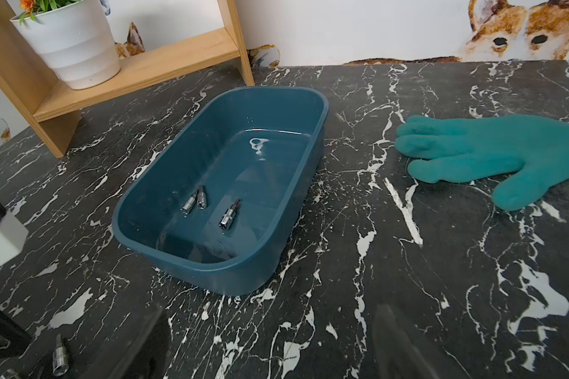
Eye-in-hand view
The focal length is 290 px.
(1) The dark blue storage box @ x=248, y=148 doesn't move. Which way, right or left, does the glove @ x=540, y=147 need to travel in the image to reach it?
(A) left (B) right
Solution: A
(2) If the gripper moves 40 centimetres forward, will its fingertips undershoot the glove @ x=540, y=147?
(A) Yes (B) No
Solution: B
